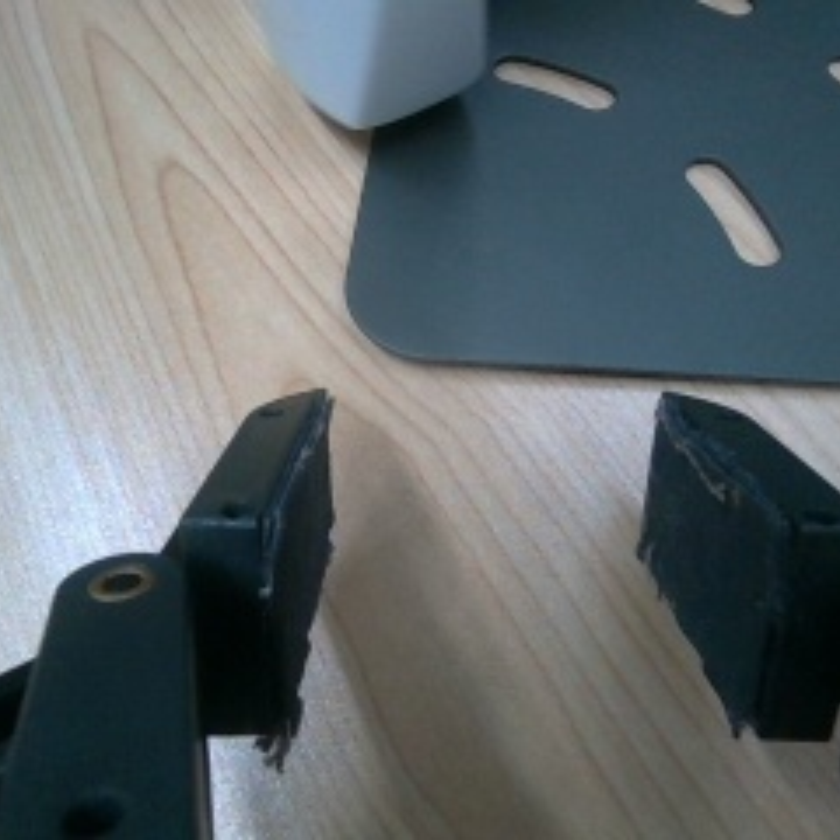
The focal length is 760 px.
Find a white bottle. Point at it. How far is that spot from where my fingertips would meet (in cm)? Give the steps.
Where the fingertips would meet: at (475, 463), depth: about 11.2 cm
White bottle: at (376, 57), depth: about 12.6 cm
Forward = object depth - fingertip depth = 12.6 - 11.2 = 1.4 cm
Right of the fingertips: about -1.5 cm
Down from the fingertips: about -6.6 cm
Distance = sqrt(forward^2 + right^2 + down^2) = sqrt(1.4^2 + (-1.5)^2 + (-6.6)^2) = 6.9 cm
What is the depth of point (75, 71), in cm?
16.7
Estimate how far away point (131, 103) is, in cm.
16.1
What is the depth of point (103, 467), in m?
0.123
